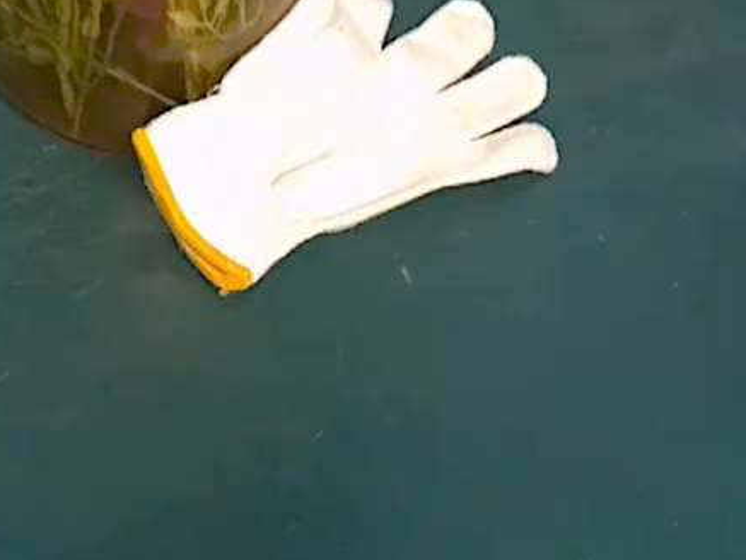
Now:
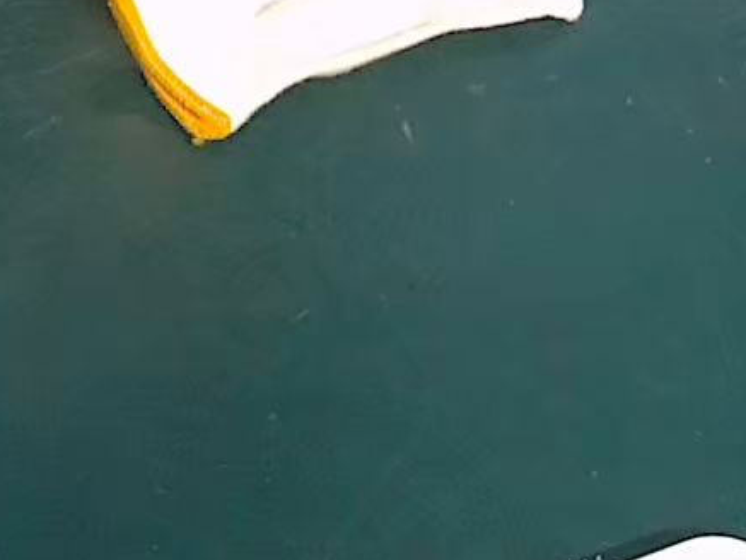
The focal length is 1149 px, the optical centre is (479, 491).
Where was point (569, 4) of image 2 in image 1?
[545, 158]
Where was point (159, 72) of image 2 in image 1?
[189, 236]
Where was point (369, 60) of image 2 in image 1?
[371, 216]
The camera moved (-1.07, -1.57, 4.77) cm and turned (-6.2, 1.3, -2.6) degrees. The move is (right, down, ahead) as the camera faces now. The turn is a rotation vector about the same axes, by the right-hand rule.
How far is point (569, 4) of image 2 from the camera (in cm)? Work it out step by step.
In image 1: (545, 158)
Lens distortion: small, but non-square pixels can throw off triangulation
Depth ≈ 45.3 cm
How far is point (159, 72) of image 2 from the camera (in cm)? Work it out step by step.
In image 1: (189, 236)
Lens distortion: small, but non-square pixels can throw off triangulation
Depth ≈ 38.1 cm
